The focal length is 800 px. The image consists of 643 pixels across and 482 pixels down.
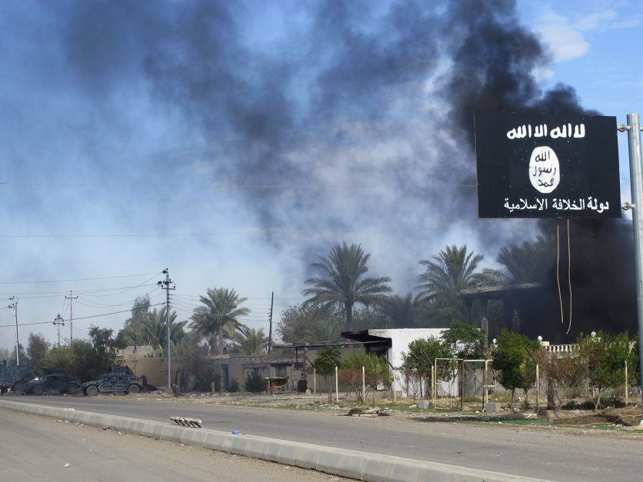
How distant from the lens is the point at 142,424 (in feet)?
62.7

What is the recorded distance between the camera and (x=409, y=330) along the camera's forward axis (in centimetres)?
4315

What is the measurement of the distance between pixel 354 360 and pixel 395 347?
21.1 feet

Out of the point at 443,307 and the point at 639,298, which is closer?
the point at 639,298

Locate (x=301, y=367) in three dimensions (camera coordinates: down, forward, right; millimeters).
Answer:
(9008, 56493, -1392)

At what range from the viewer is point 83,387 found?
5500 centimetres

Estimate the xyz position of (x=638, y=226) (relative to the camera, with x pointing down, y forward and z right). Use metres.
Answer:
(-0.35, 19.03, 7.55)

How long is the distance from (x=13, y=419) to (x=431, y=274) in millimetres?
38188

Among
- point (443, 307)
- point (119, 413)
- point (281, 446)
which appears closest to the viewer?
point (281, 446)

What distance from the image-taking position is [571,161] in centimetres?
1988

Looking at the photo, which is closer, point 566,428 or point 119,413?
point 566,428

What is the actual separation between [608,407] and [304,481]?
619 inches

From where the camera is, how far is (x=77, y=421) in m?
24.6

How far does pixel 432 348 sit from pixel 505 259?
2462cm

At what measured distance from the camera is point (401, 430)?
19.9 m

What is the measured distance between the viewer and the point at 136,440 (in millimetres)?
17336

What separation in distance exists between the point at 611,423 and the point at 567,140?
7.09 m

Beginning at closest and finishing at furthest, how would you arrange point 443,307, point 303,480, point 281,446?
point 303,480
point 281,446
point 443,307

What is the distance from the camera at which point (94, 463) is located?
513 inches

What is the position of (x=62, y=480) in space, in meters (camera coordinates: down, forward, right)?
(3.34, 11.07, -3.60)

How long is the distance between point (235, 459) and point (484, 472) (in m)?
5.47

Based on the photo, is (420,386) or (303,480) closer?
(303,480)

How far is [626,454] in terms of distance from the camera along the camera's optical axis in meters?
13.0
